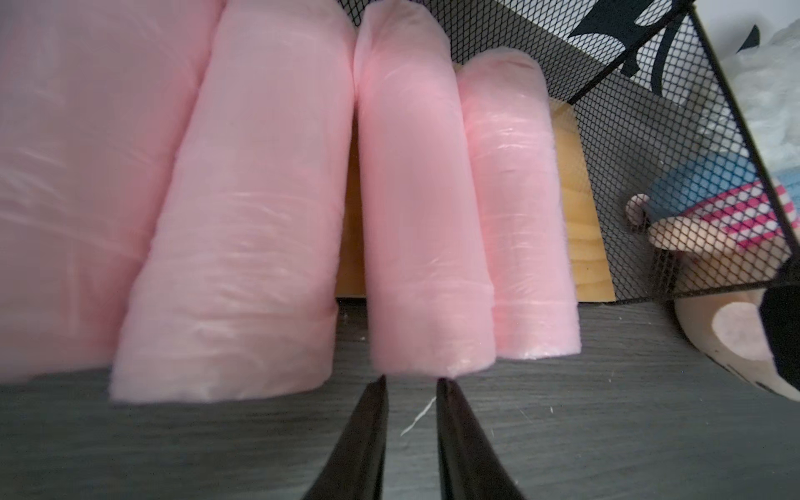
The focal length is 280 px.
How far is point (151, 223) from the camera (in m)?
0.07
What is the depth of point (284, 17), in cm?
9.5
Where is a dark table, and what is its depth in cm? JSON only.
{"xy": [606, 433], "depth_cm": 16.9}
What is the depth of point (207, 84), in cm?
8.6
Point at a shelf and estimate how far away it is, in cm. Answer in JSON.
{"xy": [582, 243], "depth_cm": 18.8}
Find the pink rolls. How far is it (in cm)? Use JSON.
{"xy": [416, 216], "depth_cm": 9.3}
